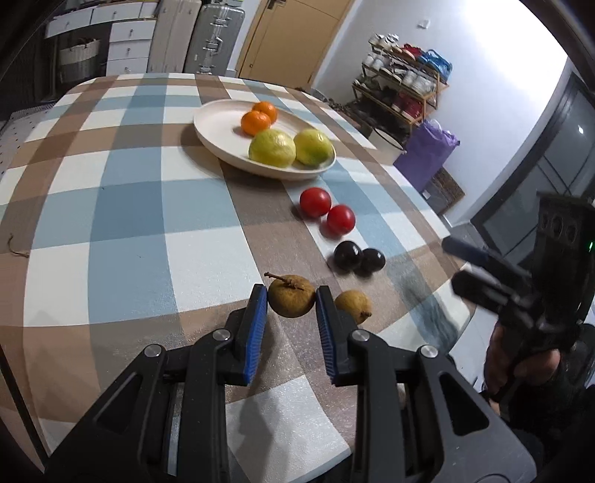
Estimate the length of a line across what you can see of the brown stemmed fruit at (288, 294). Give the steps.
Actual size ≈ 2.4 cm
Edges: (286, 317), (290, 274)
Size in the image = sqrt((290 - 286)^2 + (317 - 274)^2) = 43 px
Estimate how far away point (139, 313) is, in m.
0.115
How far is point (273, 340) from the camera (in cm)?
14.0
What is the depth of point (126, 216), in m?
0.152
